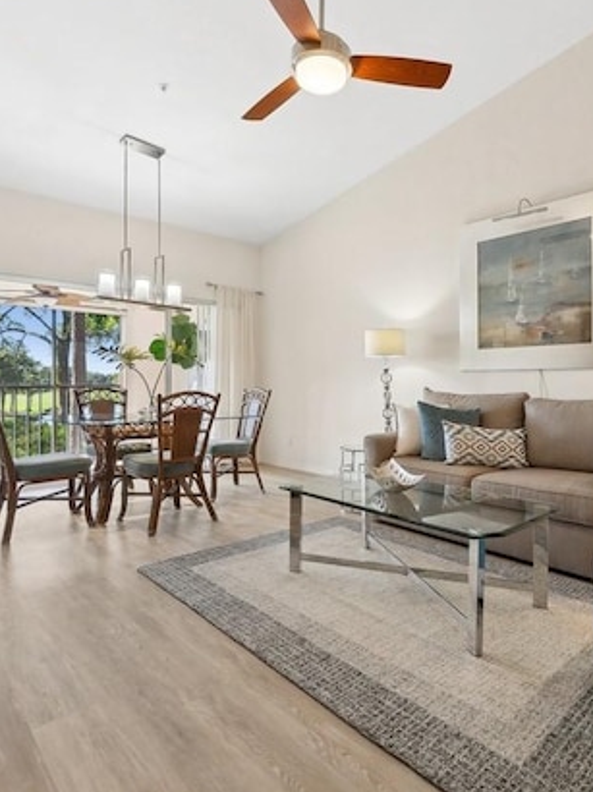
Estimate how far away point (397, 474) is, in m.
2.986
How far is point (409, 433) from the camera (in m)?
3.816
